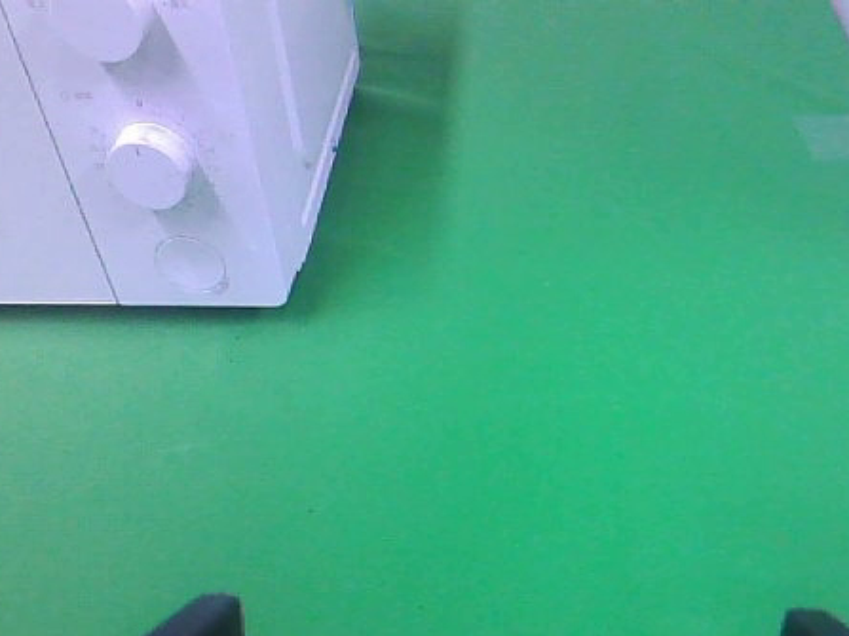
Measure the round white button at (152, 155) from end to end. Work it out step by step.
Physical size ~ 3.8 cm
Edge pixels: (136, 204), (162, 127)
Size in pixels = sqrt((162 - 136)**2 + (204 - 127)**2) = 81 px
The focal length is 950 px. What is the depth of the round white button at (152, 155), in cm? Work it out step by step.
Distance from the camera = focal length * physical size / size in pixels = 950 * 3.8 / 81 = 44.6 cm
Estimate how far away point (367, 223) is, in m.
0.58
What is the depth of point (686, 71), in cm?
70.3
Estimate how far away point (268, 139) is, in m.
0.47
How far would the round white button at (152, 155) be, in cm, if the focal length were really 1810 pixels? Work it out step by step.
Distance from the camera = focal length * physical size / size in pixels = 1810 * 3.8 / 81 = 84.9 cm
